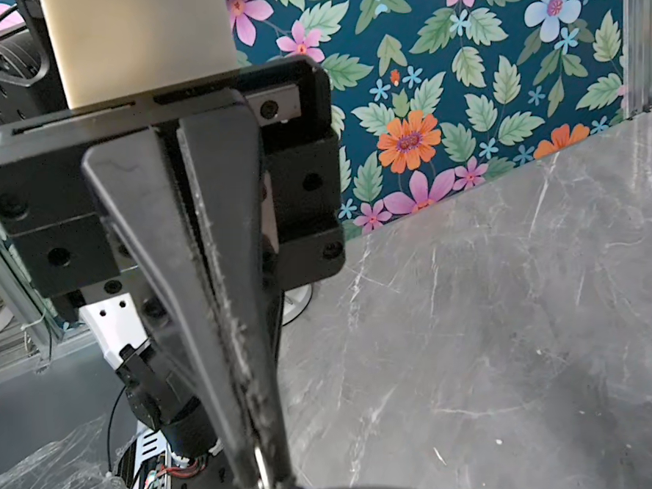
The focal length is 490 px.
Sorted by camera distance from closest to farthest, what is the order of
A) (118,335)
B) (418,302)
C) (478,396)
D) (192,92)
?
1. (192,92)
2. (118,335)
3. (478,396)
4. (418,302)

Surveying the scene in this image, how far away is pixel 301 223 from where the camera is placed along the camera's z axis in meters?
0.17

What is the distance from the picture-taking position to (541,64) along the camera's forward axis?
0.80 metres

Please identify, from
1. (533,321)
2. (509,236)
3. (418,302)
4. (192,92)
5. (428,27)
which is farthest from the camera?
(428,27)

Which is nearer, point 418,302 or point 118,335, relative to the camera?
point 118,335

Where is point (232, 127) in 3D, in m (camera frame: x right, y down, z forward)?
(-0.024, -0.028, 0.123)

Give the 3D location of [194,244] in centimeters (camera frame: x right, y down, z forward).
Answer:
(-3.0, 0.0, 10.9)

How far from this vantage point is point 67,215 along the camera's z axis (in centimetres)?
12.8

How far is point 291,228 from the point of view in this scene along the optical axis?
16.6cm

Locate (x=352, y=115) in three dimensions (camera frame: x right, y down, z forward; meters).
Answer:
(0.037, -0.186, 0.758)

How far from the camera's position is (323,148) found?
6.17 inches

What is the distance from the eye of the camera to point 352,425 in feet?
1.64

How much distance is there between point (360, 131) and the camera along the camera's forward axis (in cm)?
77.3

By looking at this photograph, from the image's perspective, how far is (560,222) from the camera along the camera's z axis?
652 mm

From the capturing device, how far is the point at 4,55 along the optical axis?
0.22 meters

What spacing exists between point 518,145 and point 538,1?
206 mm

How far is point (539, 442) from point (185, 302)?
42.3cm

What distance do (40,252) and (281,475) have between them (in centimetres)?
9.4

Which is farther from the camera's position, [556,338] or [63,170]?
[556,338]

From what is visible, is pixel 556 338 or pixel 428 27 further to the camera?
pixel 428 27

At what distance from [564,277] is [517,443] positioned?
0.21 m

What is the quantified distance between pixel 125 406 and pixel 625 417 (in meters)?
0.52

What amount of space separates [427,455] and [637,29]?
70.4cm
